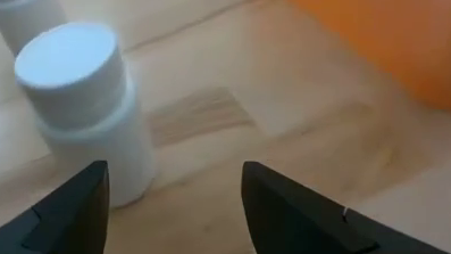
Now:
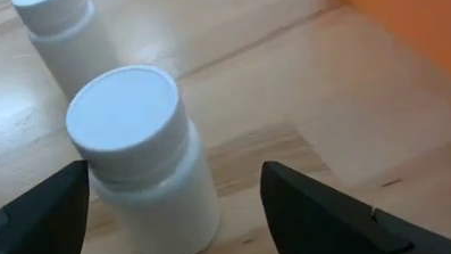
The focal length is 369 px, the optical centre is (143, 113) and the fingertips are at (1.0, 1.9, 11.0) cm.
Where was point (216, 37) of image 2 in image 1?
[159, 16]
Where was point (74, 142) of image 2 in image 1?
[19, 81]
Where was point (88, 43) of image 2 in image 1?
[41, 14]
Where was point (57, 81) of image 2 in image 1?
[10, 49]
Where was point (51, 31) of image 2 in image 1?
out of view
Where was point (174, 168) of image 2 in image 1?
[109, 111]
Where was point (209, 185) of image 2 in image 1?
[146, 136]
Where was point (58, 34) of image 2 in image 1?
[14, 1]
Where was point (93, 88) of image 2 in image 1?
[41, 39]
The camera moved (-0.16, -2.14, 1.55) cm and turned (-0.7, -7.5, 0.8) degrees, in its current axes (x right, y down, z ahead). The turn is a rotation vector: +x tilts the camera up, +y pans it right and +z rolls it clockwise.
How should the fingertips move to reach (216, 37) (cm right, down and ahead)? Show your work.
Same point in image 1: (159, 16)
Lens distortion: small
With the camera's turn undone = (159, 16) rotated by (0.7, 7.5, -0.8) degrees = (207, 9)
Parallax in y = 9 - 37 = -28 px
Pixels from centre = 9 - 113 = -104 px
Depth = (focal length * move down - pixels from centre * move ahead) / parallax = (369 * (-2.14) - (-104) * 1.55) / (-28) = (-789.66 - (-161.2)) / (-28) = -628.46 / (-28) = 22.4 cm
Right of the camera = (x - centre x) * depth / focal length = (216 - 143) * 22.4 / 369 = 4.4 cm
Down from the camera = (y - centre y) * depth / focal length = (37 - 113) * 22.4 / 369 = -4.6 cm
From the fingertips = (right, down, depth) - fingertips = (4.4, -4.6, 22.4) - (1.0, 1.9, 11.0) = (3.4, -6.5, 11.4) cm
Between the fingers? no
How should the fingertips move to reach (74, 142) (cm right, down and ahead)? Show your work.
Same point in image 1: (19, 81)
Lens distortion: small
With the camera's turn undone = (19, 81) rotated by (0.7, 7.5, -0.8) degrees = (70, 79)
Parallax in y = 79 - 142 = -63 px
Pixels from centre = 79 - 113 = -34 px
Depth = (focal length * move down - pixels from centre * move ahead) / parallax = (369 * (-2.14) - (-34) * 1.55) / (-63) = (-789.66 - (-52.7)) / (-63) = -736.96 / (-63) = 11.7 cm
Right of the camera = (x - centre x) * depth / focal length = (74 - 143) * 11.7 / 369 = -2.2 cm
Down from the camera = (y - centre y) * depth / focal length = (142 - 113) * 11.7 / 369 = 0.9 cm
From the fingertips = (right, down, depth) - fingertips = (-2.2, 0.9, 11.7) - (1.0, 1.9, 11.0) = (-3.2, -1.0, 0.7) cm
Between the fingers? maybe
